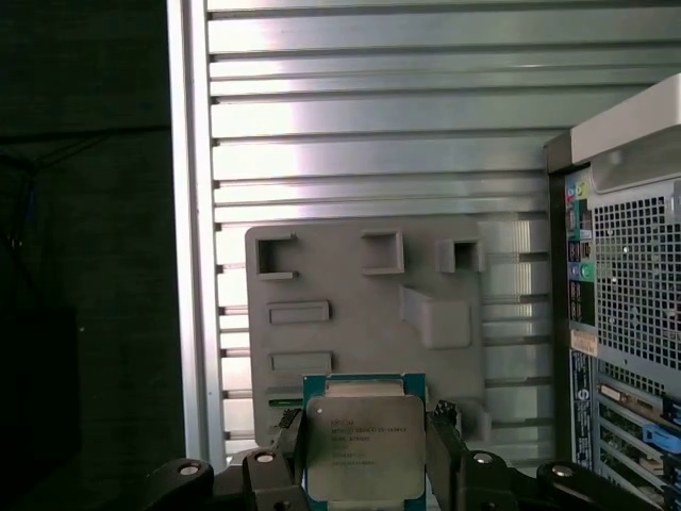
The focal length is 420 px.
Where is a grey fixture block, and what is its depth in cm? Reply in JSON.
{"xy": [289, 313], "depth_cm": 38.1}
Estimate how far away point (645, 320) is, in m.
0.291
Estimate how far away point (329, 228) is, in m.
0.390
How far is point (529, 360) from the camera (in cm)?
40.0
